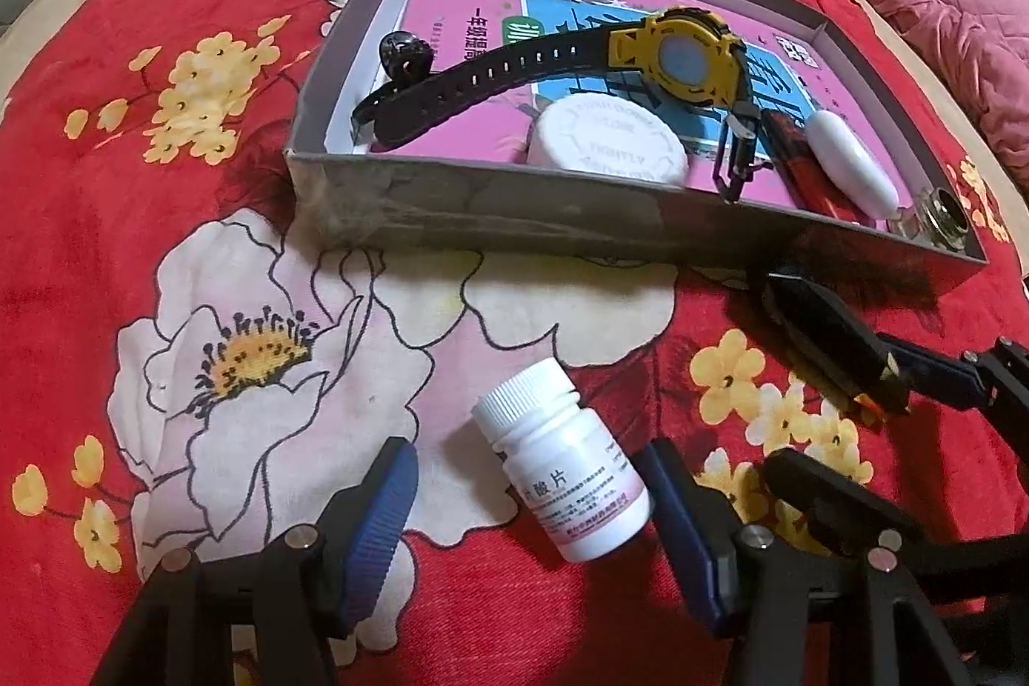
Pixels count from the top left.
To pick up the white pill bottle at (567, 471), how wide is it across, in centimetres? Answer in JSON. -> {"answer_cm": 2.6}
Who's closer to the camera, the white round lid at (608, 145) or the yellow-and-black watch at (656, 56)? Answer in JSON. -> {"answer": "white round lid"}
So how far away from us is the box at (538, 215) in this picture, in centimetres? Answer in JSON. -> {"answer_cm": 11.7}
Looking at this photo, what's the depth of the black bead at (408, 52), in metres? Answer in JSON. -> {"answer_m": 0.127}
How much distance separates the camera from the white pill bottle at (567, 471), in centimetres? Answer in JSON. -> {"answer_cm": 9.3}
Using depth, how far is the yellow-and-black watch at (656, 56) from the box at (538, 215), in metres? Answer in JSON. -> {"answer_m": 0.103}
